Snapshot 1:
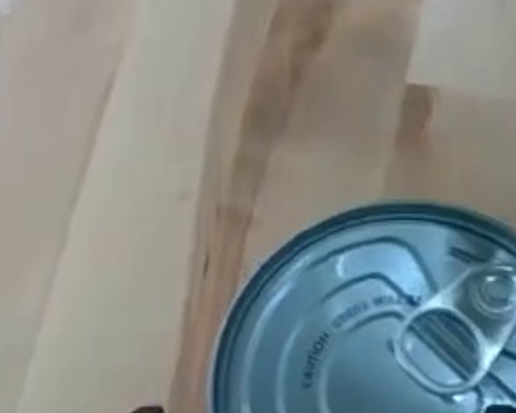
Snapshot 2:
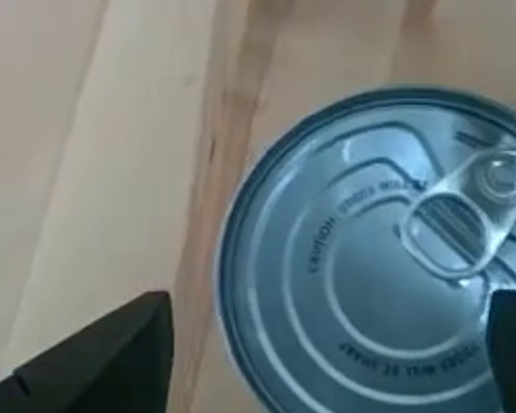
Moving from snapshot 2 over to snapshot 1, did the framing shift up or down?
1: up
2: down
1
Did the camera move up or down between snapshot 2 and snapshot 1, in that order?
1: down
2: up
2
